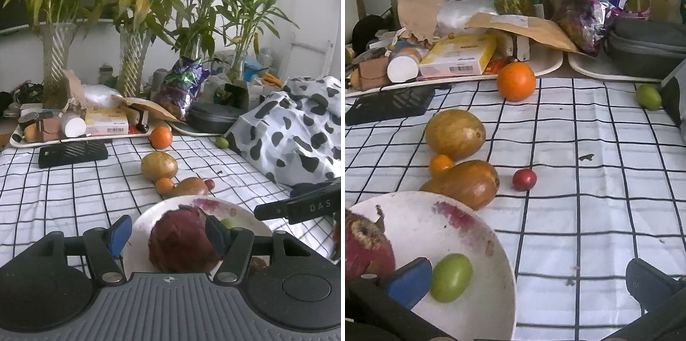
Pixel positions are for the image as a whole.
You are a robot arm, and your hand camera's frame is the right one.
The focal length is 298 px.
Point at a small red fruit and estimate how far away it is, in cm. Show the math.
Location: (524, 179)
Endpoints: (512, 180), (536, 180)
Apparent span = 536 - 512 = 24 px
True span: about 2.2 cm
Distance = focal length * true span / apparent span = 298 * 2.2 / 24 = 27.3 cm
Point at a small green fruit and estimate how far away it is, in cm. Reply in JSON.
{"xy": [451, 277], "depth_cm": 19.2}
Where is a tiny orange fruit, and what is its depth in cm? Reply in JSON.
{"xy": [442, 164], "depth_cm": 27.6}
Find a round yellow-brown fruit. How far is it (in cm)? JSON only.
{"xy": [455, 135], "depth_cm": 28.1}
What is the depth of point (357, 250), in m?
0.165
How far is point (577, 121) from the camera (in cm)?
34.1
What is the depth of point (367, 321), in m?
0.068
